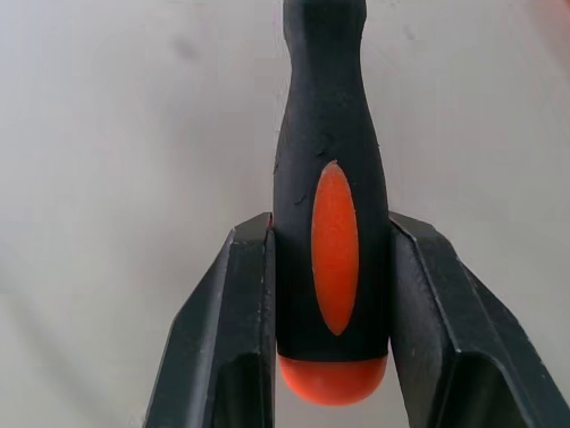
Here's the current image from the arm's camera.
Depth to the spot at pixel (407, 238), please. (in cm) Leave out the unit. 7.5
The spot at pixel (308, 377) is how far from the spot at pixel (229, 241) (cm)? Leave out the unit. 2.8
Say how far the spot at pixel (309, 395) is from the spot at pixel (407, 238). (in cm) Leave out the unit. 3.4
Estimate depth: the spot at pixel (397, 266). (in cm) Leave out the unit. 7.7
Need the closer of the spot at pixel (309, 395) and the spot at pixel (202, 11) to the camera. spot at pixel (309, 395)
